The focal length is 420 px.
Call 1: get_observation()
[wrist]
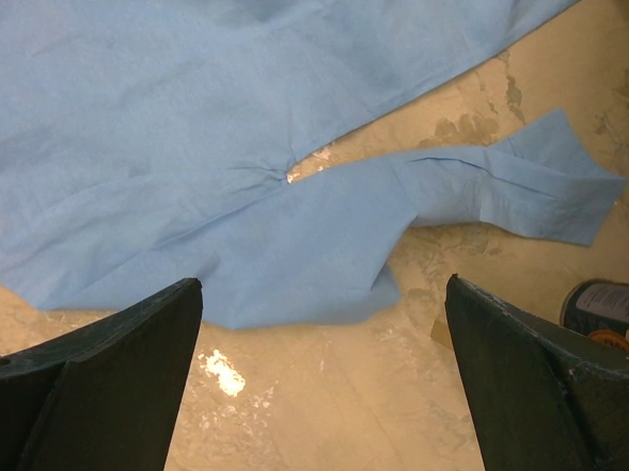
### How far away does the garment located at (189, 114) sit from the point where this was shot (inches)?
The depth is 12.2 in.

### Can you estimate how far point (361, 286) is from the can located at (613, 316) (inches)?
Around 8.1 in.

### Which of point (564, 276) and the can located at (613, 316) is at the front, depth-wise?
The can located at (613, 316), it seems.

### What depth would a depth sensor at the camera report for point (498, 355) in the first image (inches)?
Roughly 4.0 in from the viewpoint.

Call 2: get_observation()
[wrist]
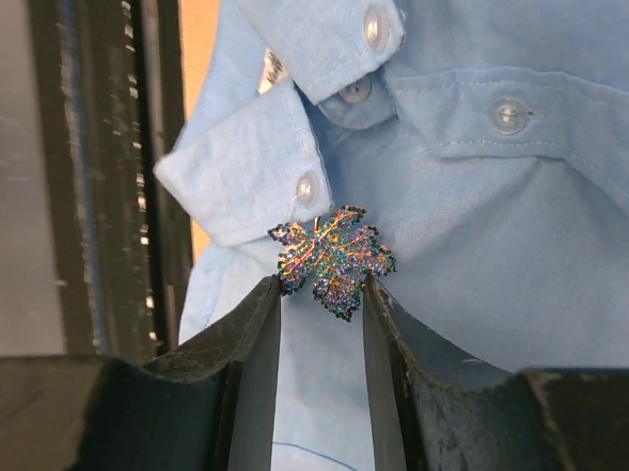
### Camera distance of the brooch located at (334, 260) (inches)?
Somewhere near 5.6 in.

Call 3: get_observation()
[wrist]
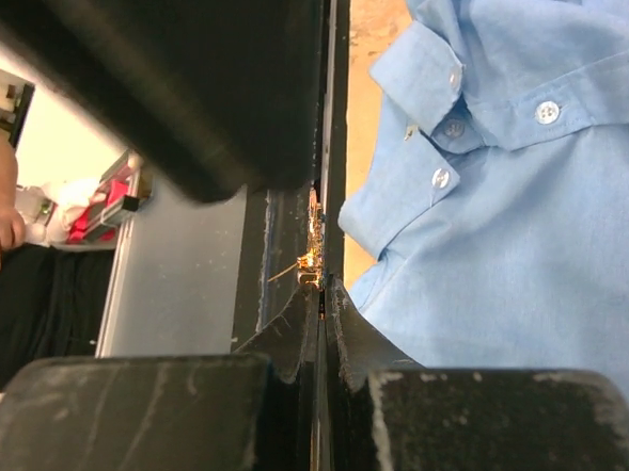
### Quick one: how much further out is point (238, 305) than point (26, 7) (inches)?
Roughly 14.2 in.

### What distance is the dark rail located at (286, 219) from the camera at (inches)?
16.2 in from the camera.

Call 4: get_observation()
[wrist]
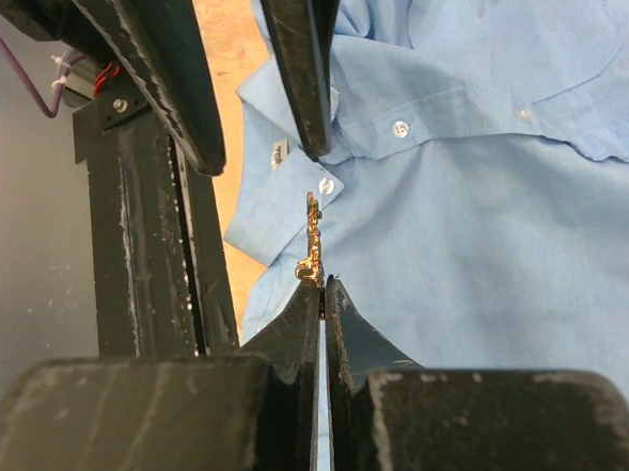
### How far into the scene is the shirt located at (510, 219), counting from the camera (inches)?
It's 10.1 in away.

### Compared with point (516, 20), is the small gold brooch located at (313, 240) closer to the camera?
yes

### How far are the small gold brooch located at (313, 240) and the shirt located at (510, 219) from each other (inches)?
That's roughly 7.0 in.

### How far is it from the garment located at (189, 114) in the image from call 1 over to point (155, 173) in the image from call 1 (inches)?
They're about 2.0 in apart.

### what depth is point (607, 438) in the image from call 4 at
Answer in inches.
Close to 1.2 in.

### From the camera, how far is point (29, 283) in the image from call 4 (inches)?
Roughly 18.1 in.

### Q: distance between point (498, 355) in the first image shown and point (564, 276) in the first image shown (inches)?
Roughly 12.7 in.

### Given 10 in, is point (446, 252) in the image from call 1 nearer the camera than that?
no

